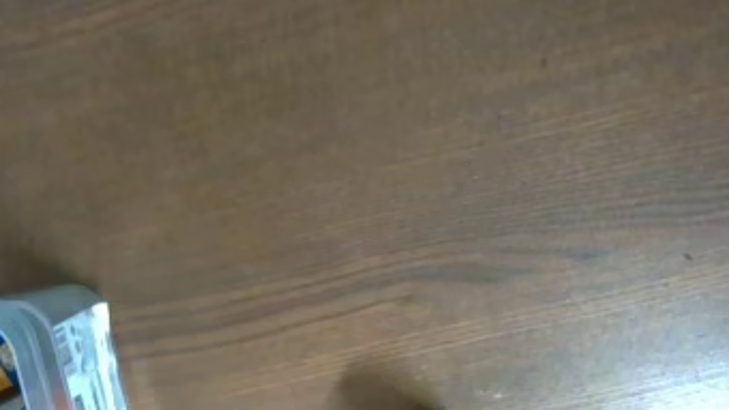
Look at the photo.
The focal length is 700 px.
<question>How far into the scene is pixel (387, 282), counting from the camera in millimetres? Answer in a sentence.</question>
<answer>Its depth is about 358 millimeters.</answer>
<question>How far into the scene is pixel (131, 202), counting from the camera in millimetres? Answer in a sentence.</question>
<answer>Its depth is about 360 millimeters.</answer>
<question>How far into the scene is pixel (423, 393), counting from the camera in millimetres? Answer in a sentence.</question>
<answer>Its depth is about 361 millimeters.</answer>
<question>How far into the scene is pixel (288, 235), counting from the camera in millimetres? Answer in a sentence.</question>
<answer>Its depth is about 358 millimeters.</answer>
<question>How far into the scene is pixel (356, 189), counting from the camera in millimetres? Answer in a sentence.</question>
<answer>Its depth is about 355 millimeters.</answer>
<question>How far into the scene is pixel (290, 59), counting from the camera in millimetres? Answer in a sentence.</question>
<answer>Its depth is about 351 millimeters.</answer>
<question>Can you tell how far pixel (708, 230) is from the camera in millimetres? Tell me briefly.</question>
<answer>About 349 millimeters.</answer>
